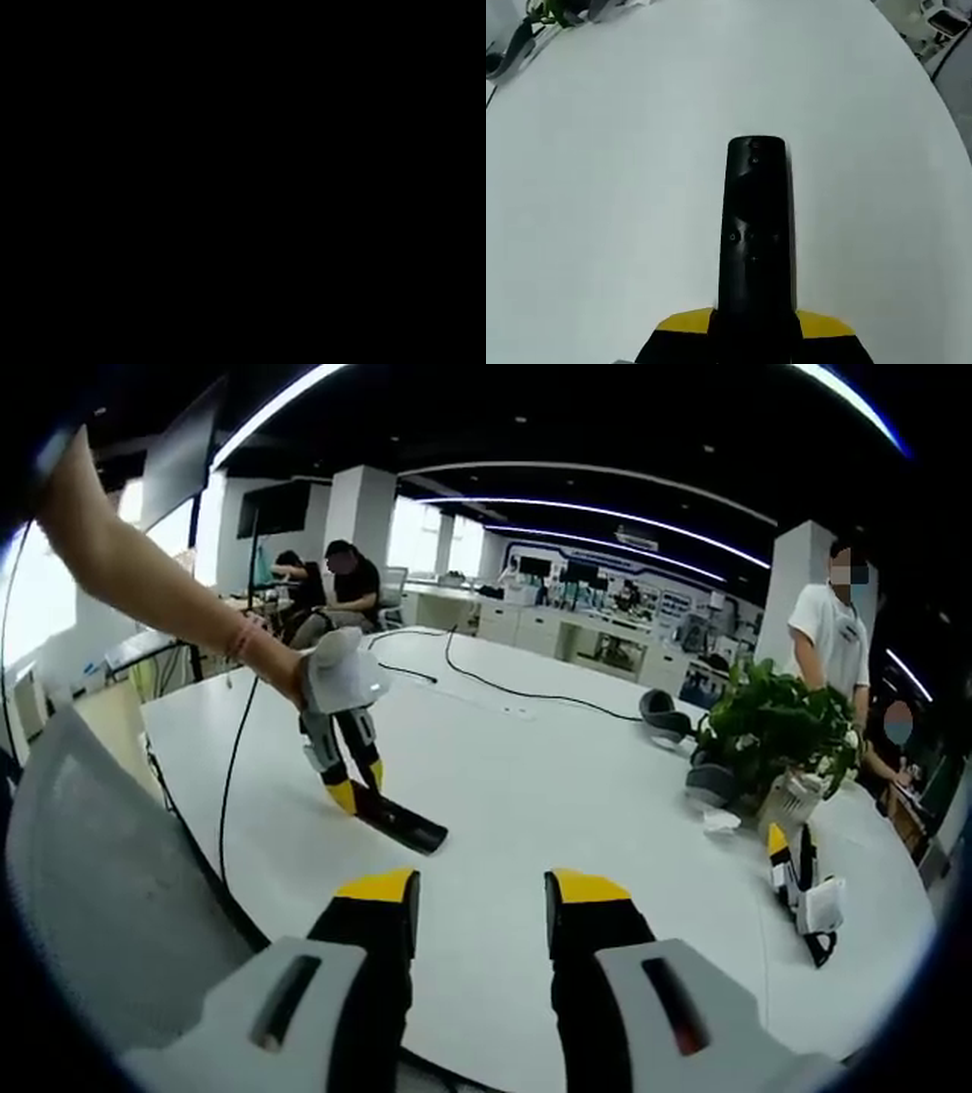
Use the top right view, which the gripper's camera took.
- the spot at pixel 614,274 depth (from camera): 0.137 m
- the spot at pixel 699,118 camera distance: 0.186 m
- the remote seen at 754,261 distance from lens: 0.113 m
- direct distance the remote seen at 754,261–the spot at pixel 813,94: 0.146 m
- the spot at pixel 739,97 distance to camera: 0.193 m
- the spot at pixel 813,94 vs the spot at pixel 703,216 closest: the spot at pixel 703,216
